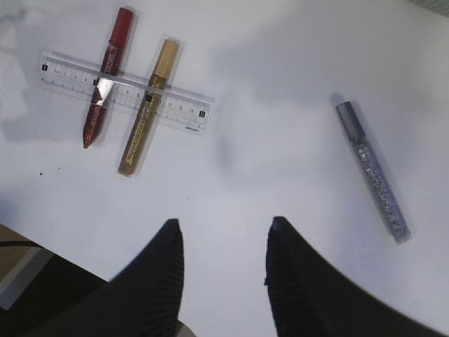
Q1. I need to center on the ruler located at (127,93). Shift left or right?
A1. With respect to the fingers, the ruler located at (127,93) is located on the left.

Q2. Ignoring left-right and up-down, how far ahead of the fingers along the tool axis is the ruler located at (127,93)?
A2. The approach-axis offset between the TCP and the ruler located at (127,93) is 21.4 cm.

